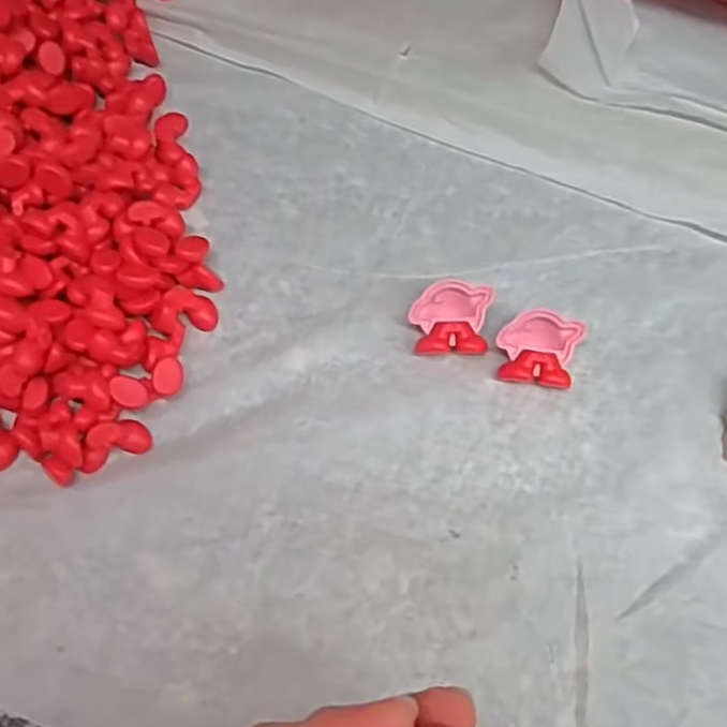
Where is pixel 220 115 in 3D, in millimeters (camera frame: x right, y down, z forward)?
(-75, -130, 400)

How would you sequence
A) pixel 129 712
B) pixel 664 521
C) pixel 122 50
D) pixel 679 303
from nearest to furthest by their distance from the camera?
pixel 129 712 → pixel 664 521 → pixel 679 303 → pixel 122 50

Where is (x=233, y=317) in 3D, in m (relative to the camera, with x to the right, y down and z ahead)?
(-0.060, -0.021, 0.355)

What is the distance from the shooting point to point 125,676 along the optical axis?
0.297m

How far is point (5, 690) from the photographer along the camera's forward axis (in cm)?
29.3

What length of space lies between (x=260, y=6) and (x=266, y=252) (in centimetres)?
14.1

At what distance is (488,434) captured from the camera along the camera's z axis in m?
0.337

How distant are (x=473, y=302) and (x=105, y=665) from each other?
8.40 inches

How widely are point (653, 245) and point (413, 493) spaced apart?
6.74 inches

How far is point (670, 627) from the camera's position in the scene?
0.308 metres

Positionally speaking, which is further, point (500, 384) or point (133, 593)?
point (500, 384)

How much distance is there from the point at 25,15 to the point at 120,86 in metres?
0.060

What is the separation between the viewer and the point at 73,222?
0.329m

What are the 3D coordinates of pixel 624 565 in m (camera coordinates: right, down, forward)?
(0.107, 0.083, 0.315)

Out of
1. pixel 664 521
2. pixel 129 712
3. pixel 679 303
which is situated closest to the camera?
pixel 129 712

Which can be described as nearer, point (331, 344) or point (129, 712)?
point (129, 712)

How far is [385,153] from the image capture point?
390mm

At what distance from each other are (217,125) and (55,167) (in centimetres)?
9.3

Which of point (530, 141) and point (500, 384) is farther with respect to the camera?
point (530, 141)

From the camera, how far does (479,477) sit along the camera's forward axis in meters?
0.329

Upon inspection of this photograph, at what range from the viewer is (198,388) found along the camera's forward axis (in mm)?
343

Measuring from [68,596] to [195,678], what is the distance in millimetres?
61

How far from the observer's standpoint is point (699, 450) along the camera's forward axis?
33.5 centimetres
